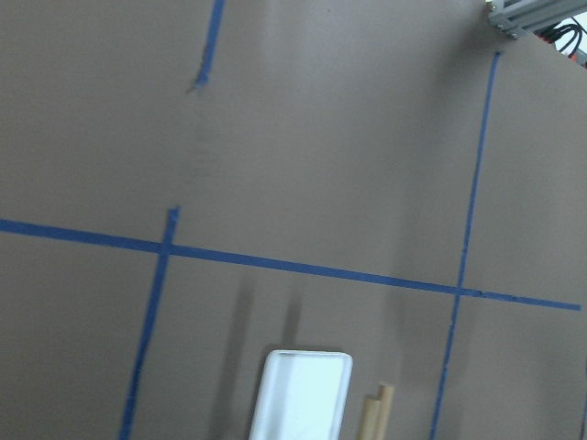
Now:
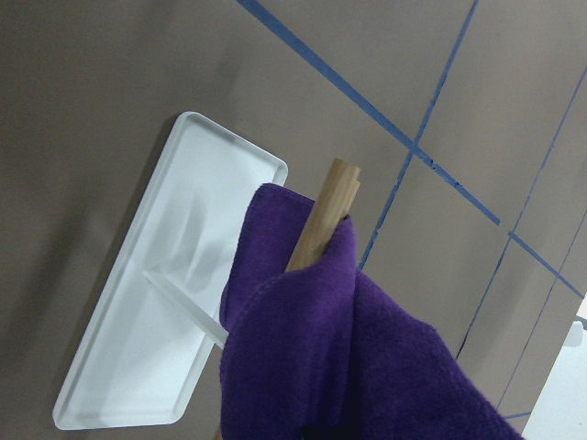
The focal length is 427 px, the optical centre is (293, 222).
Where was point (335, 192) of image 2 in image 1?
[370, 425]
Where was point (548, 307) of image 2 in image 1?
out of view
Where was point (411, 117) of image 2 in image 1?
[448, 271]
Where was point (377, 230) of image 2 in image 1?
[446, 366]
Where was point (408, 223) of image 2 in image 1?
[475, 348]
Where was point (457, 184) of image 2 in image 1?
[515, 298]
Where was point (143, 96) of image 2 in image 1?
[243, 354]
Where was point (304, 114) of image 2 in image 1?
[354, 312]
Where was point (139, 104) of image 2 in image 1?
[242, 360]
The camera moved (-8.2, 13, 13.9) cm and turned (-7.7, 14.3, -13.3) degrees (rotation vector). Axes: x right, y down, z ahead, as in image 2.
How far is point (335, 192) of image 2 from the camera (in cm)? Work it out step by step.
In image 1: (370, 425)
Lens distortion: small
With the camera's turn undone = (370, 425) rotated by (7.7, -14.3, 13.3) degrees = (222, 358)
Disparity in y = 358 - 192 = 166 px
Pixels from centre = 358 - 222 = 136 px
Depth = (focal length * move down - pixels from centre * move ahead) / disparity = (427 * 13 - 136 * 13.9) / 166 = (5551 - 1890.4) / 166 = 3660.6 / 166 = 22.1 cm
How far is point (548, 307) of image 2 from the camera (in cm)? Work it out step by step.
In image 1: out of view, so can't triangulate
Depth ≈ 109.4 cm
